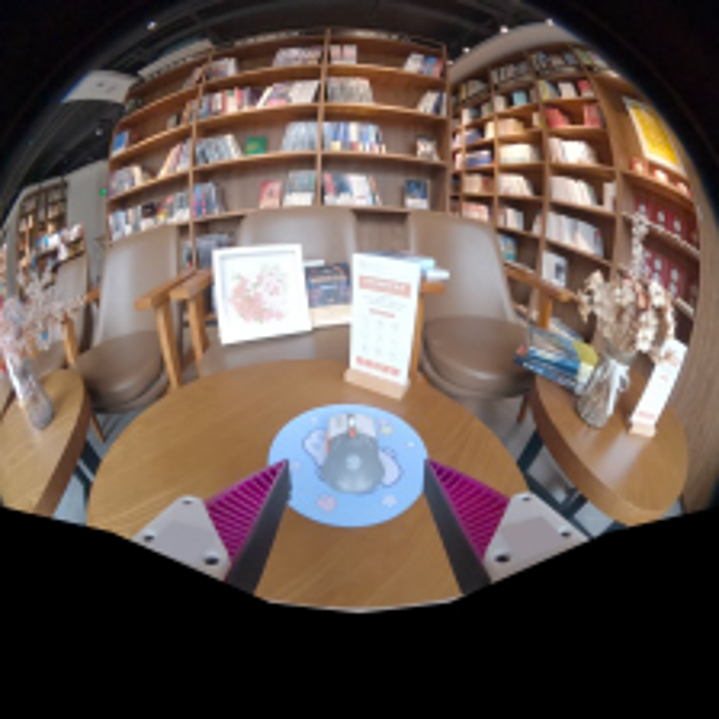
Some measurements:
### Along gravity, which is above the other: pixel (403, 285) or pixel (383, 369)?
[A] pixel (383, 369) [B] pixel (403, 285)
[B] pixel (403, 285)

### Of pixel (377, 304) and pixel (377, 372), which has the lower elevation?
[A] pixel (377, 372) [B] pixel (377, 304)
[A] pixel (377, 372)

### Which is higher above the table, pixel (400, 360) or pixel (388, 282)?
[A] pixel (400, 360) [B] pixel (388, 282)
[B] pixel (388, 282)

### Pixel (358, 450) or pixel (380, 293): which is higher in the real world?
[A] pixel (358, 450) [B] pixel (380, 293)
[B] pixel (380, 293)

